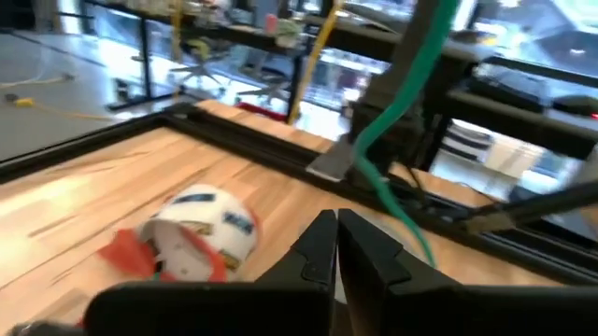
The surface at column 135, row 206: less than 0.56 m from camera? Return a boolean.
true

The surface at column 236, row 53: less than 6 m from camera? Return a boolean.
true

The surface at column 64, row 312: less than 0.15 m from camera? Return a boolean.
false

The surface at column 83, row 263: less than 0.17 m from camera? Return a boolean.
false

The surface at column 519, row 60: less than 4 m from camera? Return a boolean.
true

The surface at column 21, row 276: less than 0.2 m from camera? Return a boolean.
false

